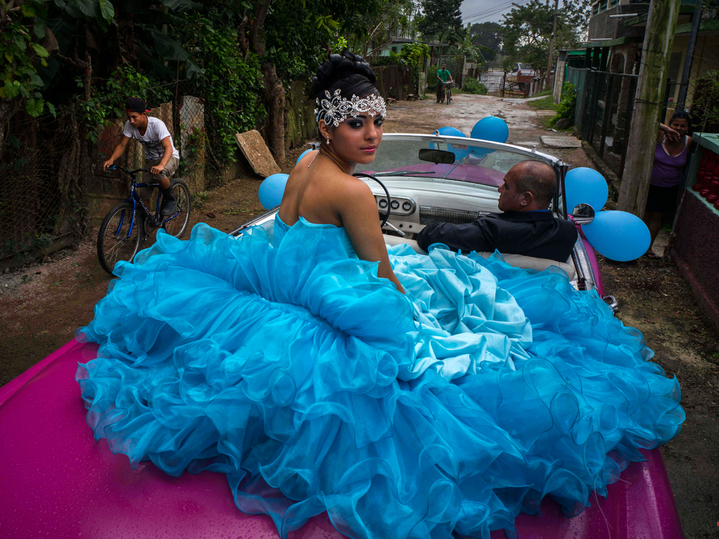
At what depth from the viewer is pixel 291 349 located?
1.52 meters

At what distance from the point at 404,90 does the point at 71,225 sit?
73.4 ft

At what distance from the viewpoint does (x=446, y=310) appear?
2.03 meters

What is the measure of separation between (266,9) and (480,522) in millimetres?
10071

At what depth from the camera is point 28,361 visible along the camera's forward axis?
4080mm

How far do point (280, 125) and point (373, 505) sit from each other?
10.5m

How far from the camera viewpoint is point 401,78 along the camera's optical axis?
1003 inches

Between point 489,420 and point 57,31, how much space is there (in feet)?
19.5

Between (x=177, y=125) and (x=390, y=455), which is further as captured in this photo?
(x=177, y=125)

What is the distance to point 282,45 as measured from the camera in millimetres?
10998

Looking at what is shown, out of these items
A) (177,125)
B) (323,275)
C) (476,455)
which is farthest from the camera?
(177,125)

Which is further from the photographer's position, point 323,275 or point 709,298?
point 709,298

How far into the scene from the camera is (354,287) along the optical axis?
162 cm

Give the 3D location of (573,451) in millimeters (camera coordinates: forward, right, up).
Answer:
(1439, 607, -515)

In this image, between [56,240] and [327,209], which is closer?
[327,209]

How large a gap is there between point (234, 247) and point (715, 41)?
1157 cm

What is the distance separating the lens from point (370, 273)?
5.52ft

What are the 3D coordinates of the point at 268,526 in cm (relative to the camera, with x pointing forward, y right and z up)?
(135, -24, -67)

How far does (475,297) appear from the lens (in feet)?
6.68

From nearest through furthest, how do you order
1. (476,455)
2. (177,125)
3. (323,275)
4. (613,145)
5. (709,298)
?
(476,455), (323,275), (709,298), (177,125), (613,145)

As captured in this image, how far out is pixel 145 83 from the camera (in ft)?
21.1

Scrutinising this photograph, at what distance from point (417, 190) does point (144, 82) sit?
14.8ft

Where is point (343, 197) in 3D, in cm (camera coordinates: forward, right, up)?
(176, -5, 25)
